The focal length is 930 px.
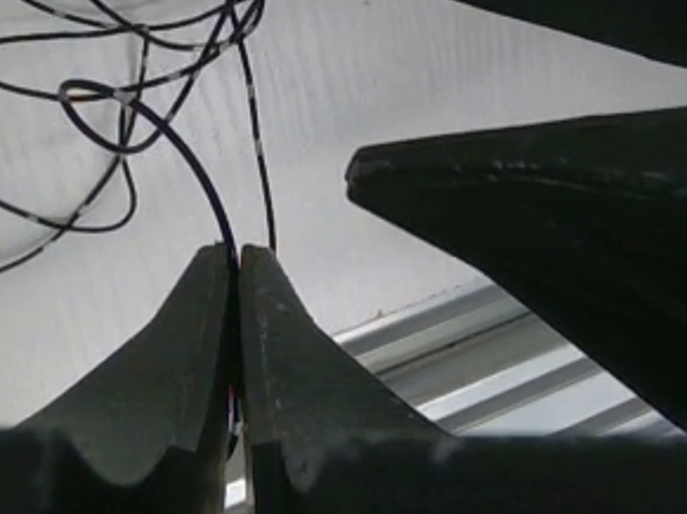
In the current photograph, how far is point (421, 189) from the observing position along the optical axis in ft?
0.52

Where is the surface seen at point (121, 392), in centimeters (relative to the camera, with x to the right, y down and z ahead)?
(-2.1, 1.3, 8.4)

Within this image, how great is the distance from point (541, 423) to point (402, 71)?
0.16 metres

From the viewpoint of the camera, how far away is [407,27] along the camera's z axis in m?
0.27

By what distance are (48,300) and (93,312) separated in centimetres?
1.4

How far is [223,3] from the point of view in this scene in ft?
0.79

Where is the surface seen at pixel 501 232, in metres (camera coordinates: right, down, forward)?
(0.025, -0.004, 0.155)

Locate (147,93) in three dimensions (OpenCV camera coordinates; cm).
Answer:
(-5.4, -4.4, 24.1)

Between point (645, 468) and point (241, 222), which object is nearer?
point (645, 468)

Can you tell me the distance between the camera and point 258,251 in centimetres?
13.6

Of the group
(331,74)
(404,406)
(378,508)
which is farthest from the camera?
(331,74)

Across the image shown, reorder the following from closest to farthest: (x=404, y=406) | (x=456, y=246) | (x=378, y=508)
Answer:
(x=378, y=508) → (x=404, y=406) → (x=456, y=246)

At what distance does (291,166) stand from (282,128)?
0.01 metres

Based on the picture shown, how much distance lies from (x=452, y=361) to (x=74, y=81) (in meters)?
0.17

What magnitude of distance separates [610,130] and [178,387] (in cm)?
7.7

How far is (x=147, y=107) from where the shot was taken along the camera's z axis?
0.24 m

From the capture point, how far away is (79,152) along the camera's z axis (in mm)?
240

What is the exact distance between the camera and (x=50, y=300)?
256 mm

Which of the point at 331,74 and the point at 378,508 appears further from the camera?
the point at 331,74

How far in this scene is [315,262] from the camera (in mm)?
289

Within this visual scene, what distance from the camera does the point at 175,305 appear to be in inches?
4.32

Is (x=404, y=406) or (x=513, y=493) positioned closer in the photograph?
(x=513, y=493)

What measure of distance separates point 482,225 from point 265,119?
11.9 cm
